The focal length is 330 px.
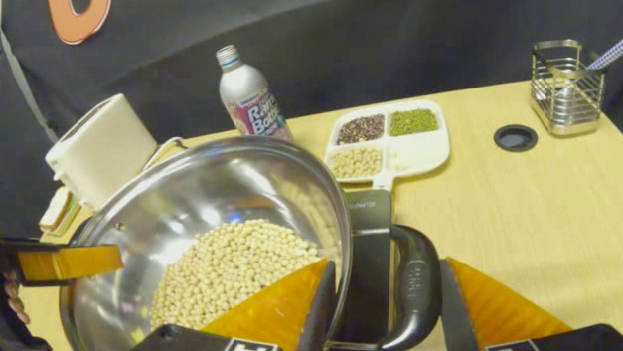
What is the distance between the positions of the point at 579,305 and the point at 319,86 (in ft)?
1.973

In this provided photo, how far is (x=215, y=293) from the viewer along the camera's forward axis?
20.5 cm

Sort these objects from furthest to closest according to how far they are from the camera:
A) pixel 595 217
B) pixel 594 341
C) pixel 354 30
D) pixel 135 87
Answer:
1. pixel 135 87
2. pixel 354 30
3. pixel 595 217
4. pixel 594 341

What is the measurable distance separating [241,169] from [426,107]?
296 millimetres

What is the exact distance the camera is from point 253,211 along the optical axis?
25.5 centimetres

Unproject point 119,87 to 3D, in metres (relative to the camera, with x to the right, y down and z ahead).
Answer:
(-0.530, -0.235, 0.707)

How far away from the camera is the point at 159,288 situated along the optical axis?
0.764ft

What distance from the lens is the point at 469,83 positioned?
54.4 centimetres

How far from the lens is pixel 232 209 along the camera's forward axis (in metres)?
0.264

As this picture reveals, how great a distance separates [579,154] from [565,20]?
1.220 feet

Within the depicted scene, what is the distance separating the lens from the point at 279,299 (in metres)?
0.111

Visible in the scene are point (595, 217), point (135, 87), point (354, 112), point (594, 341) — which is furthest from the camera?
point (135, 87)

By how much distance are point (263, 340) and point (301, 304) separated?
26mm

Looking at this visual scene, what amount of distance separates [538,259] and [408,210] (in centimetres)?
13.9

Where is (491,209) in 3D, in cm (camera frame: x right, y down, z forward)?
(16.7, 4.0, 26.6)

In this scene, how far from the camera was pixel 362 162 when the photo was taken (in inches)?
15.08

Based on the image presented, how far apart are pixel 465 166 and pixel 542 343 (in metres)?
0.293

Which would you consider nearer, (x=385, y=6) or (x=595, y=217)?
(x=595, y=217)

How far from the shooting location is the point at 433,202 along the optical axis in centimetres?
30.3

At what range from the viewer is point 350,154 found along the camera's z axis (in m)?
0.405

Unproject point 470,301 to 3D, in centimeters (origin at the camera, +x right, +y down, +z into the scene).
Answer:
(5.1, 5.2, 9.3)

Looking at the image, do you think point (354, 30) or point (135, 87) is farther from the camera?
point (135, 87)

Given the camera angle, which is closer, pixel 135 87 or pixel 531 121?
pixel 531 121
